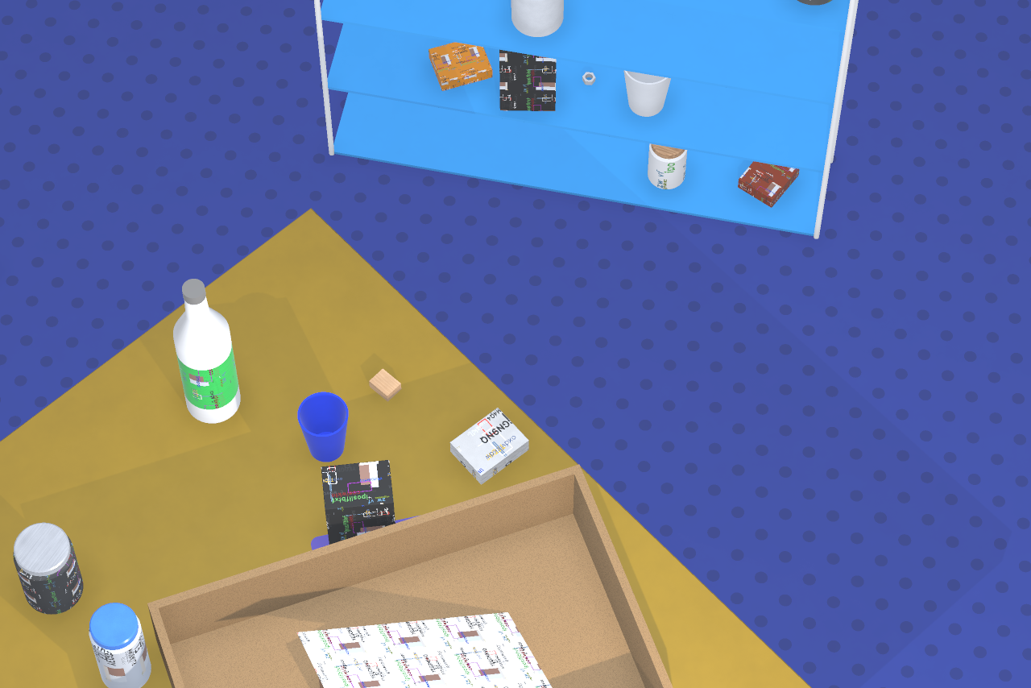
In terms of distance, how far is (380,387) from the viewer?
427.9 cm

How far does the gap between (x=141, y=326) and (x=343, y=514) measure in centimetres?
125.2

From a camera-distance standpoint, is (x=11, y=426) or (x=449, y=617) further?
(x=11, y=426)

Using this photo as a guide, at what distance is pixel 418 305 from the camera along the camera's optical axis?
522.9cm

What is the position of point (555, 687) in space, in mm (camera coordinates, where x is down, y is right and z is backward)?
(454, 53, -4067)

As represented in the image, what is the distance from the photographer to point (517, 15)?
4.99 meters

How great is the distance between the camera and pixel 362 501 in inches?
159.09

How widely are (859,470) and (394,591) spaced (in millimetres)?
1191

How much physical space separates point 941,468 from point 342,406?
4.250 ft

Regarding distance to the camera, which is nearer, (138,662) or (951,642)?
(138,662)

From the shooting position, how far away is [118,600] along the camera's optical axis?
13.566 feet

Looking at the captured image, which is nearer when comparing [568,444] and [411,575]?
[411,575]

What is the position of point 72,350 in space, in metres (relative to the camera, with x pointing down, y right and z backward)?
(0.010, -0.748, -5.187)

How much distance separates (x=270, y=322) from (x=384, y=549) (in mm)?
438

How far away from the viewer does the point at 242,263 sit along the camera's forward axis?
14.433 ft

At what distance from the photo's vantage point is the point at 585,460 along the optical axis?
5.08m

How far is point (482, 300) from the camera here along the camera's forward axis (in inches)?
206.07
